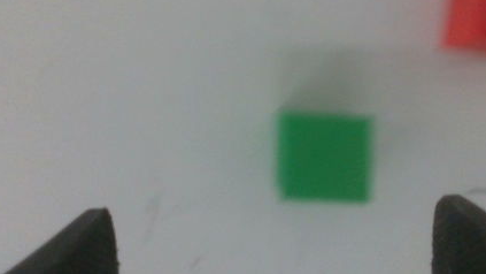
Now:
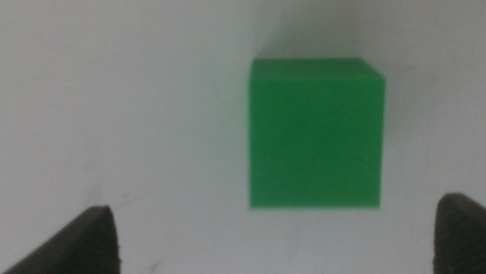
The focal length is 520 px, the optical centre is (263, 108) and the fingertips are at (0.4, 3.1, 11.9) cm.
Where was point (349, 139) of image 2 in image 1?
[349, 153]
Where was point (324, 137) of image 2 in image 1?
[332, 151]
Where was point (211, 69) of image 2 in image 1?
[247, 115]
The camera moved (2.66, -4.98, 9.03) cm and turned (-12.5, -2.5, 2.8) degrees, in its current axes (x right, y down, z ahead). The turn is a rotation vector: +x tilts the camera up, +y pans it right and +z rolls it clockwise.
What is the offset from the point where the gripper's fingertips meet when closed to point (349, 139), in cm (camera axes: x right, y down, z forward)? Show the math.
Match in image 1: (349, 153)
Lens distortion: small
With the camera's turn undone = (349, 153) rotated by (12.5, 2.5, -2.8) degrees = (372, 34)
Disparity in y = 34 - 139 = -105 px
Pixels from centre = 34 - 108 = -74 px
Depth = (focal length * move down - pixels from centre * move ahead) / disparity = (520 * (-4.98) - (-74) * 9.03) / (-105) = (-2589.6 - (-668.22)) / (-105) = -1921.38 / (-105) = 18.3 cm
Right of the camera = (x - centre x) * depth / focal length = (349 - 263) * 18.3 / 520 = 3.0 cm
Down from the camera = (y - centre y) * depth / focal length = (139 - 108) * 18.3 / 520 = 1.1 cm
From the fingertips = (right, down, depth) - fingertips = (3.0, 1.1, 18.3) - (0.4, 3.1, 11.9) = (2.6, -2.0, 6.4) cm
Between the fingers? no
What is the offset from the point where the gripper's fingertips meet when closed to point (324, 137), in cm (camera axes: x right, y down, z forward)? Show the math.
Match in image 1: (332, 151)
Lens distortion: small
With the camera's turn undone = (332, 151) rotated by (12.5, 2.5, -2.8) degrees = (355, 33)
Disparity in y = 33 - 137 = -104 px
Pixels from centre = 33 - 108 = -75 px
Depth = (focal length * move down - pixels from centre * move ahead) / disparity = (520 * (-4.98) - (-75) * 9.03) / (-104) = (-2589.6 - (-677.25)) / (-104) = -1912.35 / (-104) = 18.4 cm
Right of the camera = (x - centre x) * depth / focal length = (324 - 263) * 18.4 / 520 = 2.2 cm
Down from the camera = (y - centre y) * depth / focal length = (137 - 108) * 18.4 / 520 = 1.0 cm
From the fingertips = (right, down, depth) - fingertips = (2.2, 1.0, 18.4) - (0.4, 3.1, 11.9) = (1.8, -2.1, 6.5) cm
Between the fingers? no
